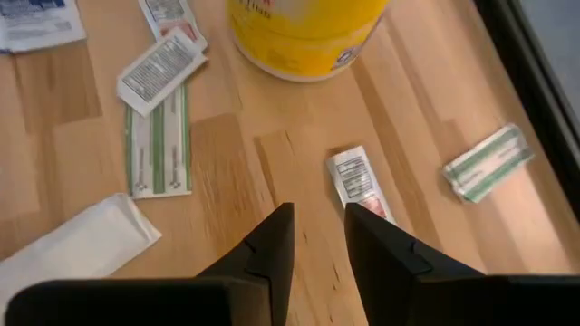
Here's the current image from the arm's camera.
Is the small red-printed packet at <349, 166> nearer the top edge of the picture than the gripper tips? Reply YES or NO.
YES

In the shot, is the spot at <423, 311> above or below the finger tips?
below

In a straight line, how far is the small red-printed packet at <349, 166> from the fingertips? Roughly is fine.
11cm

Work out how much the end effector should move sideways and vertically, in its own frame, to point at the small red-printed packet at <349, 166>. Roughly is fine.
3cm right and 2cm down

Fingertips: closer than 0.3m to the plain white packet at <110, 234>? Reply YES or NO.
YES

